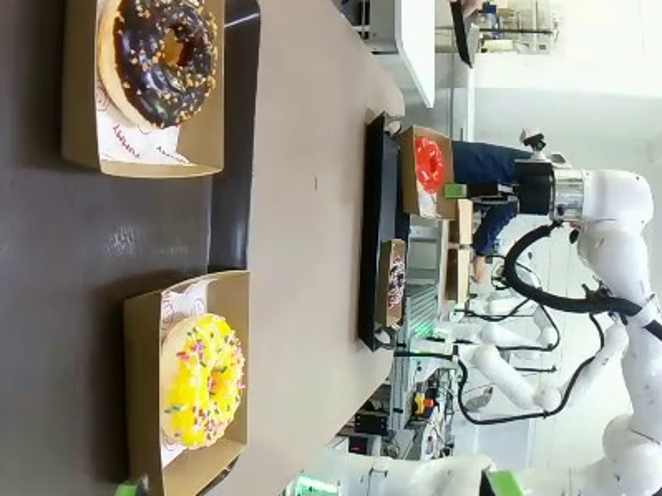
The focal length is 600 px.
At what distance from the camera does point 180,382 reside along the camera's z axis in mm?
361

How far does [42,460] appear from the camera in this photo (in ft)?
0.909

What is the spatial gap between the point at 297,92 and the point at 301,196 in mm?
114

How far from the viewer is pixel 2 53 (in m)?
0.243

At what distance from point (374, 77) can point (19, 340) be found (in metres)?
0.802

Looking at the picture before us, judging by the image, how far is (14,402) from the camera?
0.850ft

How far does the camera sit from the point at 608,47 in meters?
3.911

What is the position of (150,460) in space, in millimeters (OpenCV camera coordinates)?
(-110, 127, 336)

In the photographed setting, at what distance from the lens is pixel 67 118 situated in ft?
0.917

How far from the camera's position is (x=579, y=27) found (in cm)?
401.3

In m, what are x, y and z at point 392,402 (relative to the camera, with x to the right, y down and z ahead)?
(0.274, 0.684, 2.603)

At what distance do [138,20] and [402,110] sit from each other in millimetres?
966

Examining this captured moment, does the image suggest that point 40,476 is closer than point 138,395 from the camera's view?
Yes

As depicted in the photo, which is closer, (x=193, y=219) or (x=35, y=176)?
(x=35, y=176)

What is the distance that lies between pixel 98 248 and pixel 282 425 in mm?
371

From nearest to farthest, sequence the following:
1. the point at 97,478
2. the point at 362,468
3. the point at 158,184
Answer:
1. the point at 97,478
2. the point at 158,184
3. the point at 362,468

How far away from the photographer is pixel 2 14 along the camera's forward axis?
0.780ft

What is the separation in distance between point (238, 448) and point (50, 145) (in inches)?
10.69

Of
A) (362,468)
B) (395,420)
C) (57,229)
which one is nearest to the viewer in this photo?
(57,229)

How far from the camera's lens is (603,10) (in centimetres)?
390.9

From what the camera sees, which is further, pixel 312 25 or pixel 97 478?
pixel 312 25

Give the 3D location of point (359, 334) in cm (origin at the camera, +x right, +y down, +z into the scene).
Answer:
(4.4, 13.5, 93.7)

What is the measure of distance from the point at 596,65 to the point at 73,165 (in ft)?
14.354
